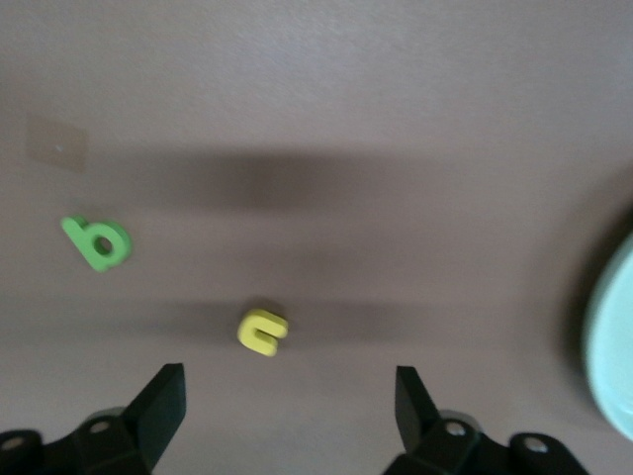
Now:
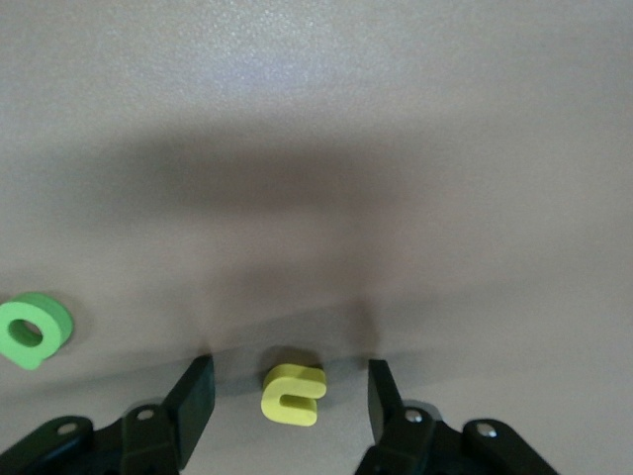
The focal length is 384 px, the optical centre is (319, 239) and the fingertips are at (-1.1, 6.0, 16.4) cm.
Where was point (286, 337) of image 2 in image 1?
[267, 291]
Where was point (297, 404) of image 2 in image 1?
[264, 338]
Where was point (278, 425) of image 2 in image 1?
[247, 349]
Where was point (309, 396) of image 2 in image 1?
[274, 334]
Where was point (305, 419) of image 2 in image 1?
[268, 350]
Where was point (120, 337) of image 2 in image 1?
[159, 266]
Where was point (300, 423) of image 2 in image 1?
[264, 352]
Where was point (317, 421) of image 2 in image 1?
[277, 353]
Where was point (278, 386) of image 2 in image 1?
[253, 321]
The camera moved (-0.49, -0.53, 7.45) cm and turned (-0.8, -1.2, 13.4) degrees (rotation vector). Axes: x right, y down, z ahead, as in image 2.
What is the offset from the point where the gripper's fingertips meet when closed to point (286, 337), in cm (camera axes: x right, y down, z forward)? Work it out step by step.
Match in image 1: (267, 291)
Lens distortion: small
With the camera's turn undone = (267, 291) rotated by (0.8, 1.2, -13.4) degrees = (288, 295)
Parallax in y = 295 − 337 = -42 px
Pixels from centre = 295 − 239 = 56 px
Depth = (focal length × move down − pixels from centre × move ahead) / parallax = (384 × (-0.53) − 56 × 7.45) / (-42) = (-203.52 − 417.2) / (-42) = -620.72 / (-42) = 14.8 cm
Right of the camera = (x − centre x) × depth / focal length = (286 − 319) × 14.8 / 384 = -1.3 cm
Down from the camera = (y − centre y) × depth / focal length = (337 − 239) × 14.8 / 384 = 3.8 cm
Offset = (right, down, depth) − fingertips = (-1.3, 3.8, 14.8) − (-1.1, 6.0, 16.4) = (-0.2, -2.2, -1.6) cm
Would the fingertips close on that exact spot? no
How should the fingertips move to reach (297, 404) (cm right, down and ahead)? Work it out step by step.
Match in image 1: (264, 338)
Lens distortion: small
With the camera's turn undone = (264, 338) rotated by (0.8, 1.2, -13.4) degrees = (296, 341)
Parallax in y = 341 − 404 = -63 px
Pixels from centre = 341 − 239 = 102 px
Depth = (focal length × move down − pixels from centre × move ahead) / parallax = (384 × (-0.53) − 102 × 7.45) / (-63) = (-203.52 − 759.9) / (-63) = -963.42 / (-63) = 15.3 cm
Right of the camera = (x − centre x) × depth / focal length = (297 − 319) × 15.3 / 384 = -0.9 cm
Down from the camera = (y − centre y) × depth / focal length = (404 − 239) × 15.3 / 384 = 6.6 cm
Offset = (right, down, depth) − fingertips = (-0.9, 6.6, 15.3) − (-1.1, 6.0, 16.4) = (0.2, 0.6, -1.1) cm
Would the fingertips close on that exact spot? yes
